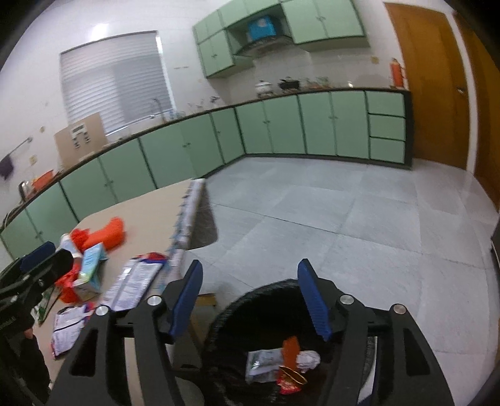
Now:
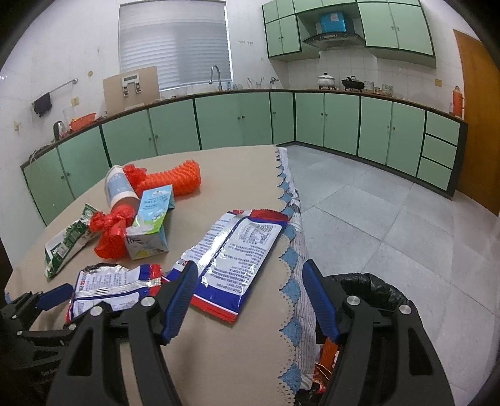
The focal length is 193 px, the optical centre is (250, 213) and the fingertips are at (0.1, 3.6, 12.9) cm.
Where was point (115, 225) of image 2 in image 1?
[67, 280]
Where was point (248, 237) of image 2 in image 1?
[138, 276]
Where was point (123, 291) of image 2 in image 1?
[76, 321]
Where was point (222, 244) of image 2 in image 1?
[124, 283]
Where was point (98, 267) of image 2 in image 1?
[65, 309]
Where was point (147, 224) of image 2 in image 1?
[86, 276]
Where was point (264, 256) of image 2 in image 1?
[145, 289]
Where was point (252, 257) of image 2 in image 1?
[137, 291]
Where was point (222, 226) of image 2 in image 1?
[126, 270]
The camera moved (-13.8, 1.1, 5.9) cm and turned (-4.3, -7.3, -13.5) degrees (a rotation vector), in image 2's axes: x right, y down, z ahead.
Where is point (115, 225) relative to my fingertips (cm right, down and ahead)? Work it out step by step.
In image 1: (67, 280)
Lens distortion: too large to triangulate
Estimated depth: about 16.6 cm
Right of the camera: about -14.3 cm
Down from the camera: about 1.2 cm
Offset = (right, down, depth) - fingertips = (-14.3, 1.2, 16.6) - (0.1, 3.6, 12.9) = (-14.4, -2.4, 3.7) cm
Is that point where the fingertips would close? no
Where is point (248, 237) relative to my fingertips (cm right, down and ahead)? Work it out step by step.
In image 1: (138, 276)
Lens distortion: too large to triangulate
Estimated depth: about 18.9 cm
Right of the camera = (x - centre x) * depth / focal length = (248 - 250) * 18.9 / 193 = -0.2 cm
Down from the camera = (y - centre y) * depth / focal length = (237 - 213) * 18.9 / 193 = 2.4 cm
Offset = (right, down, depth) - fingertips = (-0.2, 2.4, 18.9) - (0.1, 3.6, 12.9) = (-0.3, -1.2, 6.0) cm
Is that point where the fingertips would close? no
